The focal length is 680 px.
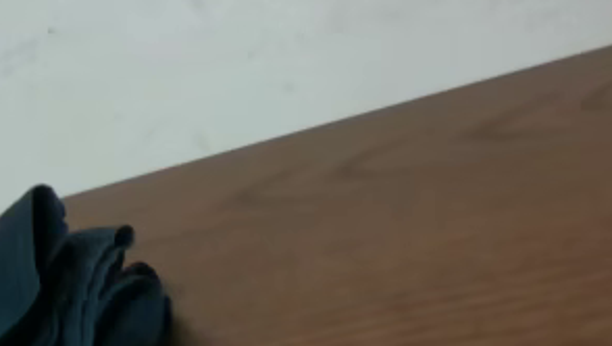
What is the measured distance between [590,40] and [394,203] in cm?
28.1

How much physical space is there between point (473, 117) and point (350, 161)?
112mm

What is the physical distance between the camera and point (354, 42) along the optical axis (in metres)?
0.594

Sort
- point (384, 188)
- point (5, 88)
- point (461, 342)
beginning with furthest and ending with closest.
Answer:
point (5, 88) > point (384, 188) > point (461, 342)

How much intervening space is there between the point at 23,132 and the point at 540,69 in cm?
46.6

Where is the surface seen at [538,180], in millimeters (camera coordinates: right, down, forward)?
(158, 5, 458)

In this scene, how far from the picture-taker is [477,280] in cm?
38.1

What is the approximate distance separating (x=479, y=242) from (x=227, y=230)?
18.8cm

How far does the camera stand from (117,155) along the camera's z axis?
2.029 ft

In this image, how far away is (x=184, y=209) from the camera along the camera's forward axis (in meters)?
0.551

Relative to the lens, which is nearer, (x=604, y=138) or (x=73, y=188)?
(x=604, y=138)

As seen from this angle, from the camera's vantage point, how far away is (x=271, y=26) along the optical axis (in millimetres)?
581

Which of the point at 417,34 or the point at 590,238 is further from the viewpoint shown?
the point at 417,34

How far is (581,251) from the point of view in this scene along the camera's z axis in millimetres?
381

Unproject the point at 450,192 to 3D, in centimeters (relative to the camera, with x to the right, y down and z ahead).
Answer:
(10.1, 1.4, 47.0)

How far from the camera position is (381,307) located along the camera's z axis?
38.2 centimetres

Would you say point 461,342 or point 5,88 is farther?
point 5,88

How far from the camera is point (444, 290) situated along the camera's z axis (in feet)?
1.251

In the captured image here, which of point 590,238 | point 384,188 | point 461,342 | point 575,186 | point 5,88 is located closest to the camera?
point 461,342

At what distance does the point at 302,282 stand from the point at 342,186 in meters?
0.117

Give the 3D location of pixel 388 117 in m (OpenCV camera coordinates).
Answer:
(0.073, -0.048, 0.605)

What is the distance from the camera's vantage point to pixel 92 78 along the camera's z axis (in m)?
0.584

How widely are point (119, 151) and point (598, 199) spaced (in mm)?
405
